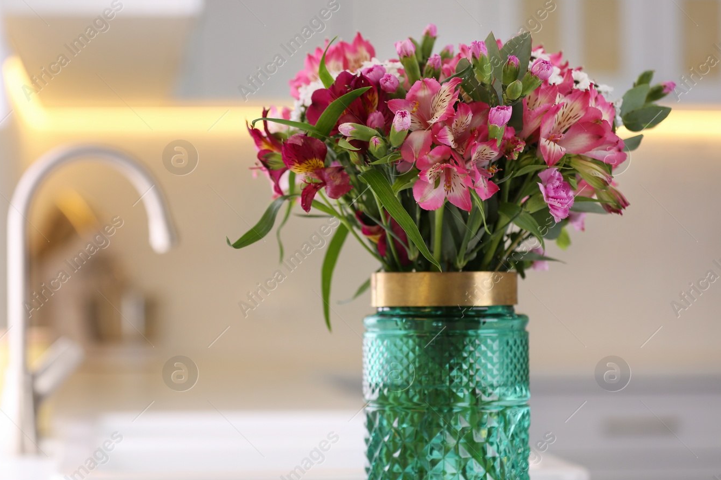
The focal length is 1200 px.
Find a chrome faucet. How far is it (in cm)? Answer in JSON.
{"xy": [18, 272], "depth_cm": 150.3}
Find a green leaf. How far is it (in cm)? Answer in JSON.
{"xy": [329, 269], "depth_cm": 104.5}
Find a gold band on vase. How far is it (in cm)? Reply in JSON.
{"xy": [442, 289], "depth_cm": 96.4}
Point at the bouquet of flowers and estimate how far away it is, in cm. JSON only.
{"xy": [447, 152], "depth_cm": 90.8}
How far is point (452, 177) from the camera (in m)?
0.911
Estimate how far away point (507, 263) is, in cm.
100.2
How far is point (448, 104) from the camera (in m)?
0.901
